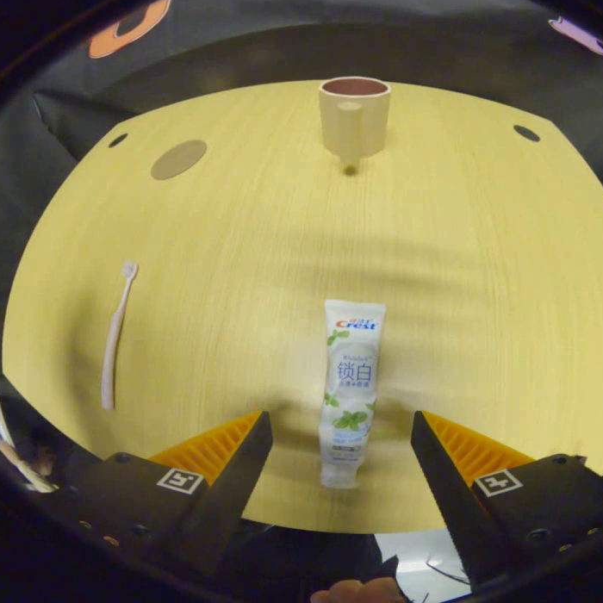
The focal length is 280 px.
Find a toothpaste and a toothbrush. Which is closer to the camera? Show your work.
Toothpaste: pixel (353, 320), depth ≈ 19.6 cm
Toothbrush: pixel (131, 265), depth ≈ 23.0 cm
Depths: 19.6 < 23.0
Closer to the camera: toothpaste
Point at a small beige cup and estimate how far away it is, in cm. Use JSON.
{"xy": [350, 145], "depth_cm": 21.5}
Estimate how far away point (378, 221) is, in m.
0.226
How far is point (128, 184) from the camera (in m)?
0.287
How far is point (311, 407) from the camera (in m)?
0.183
